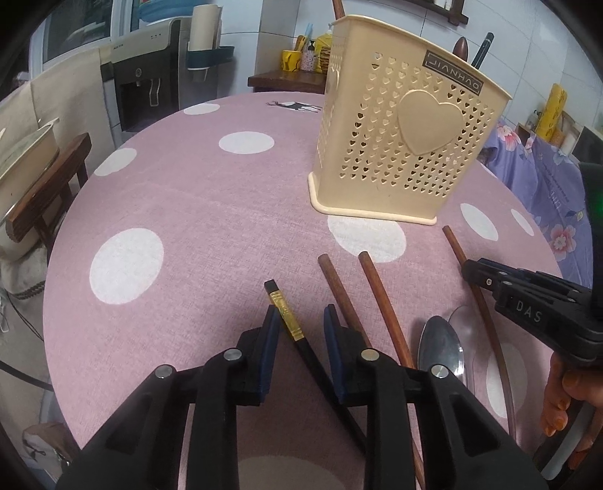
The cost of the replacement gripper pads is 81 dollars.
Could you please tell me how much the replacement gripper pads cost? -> The replacement gripper pads cost 81 dollars.
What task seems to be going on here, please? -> Picking up chopsticks
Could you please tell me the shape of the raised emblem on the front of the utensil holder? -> A heart
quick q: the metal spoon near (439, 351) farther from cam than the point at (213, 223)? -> No
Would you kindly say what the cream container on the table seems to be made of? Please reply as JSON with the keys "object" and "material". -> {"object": "cream container", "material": "plastic"}
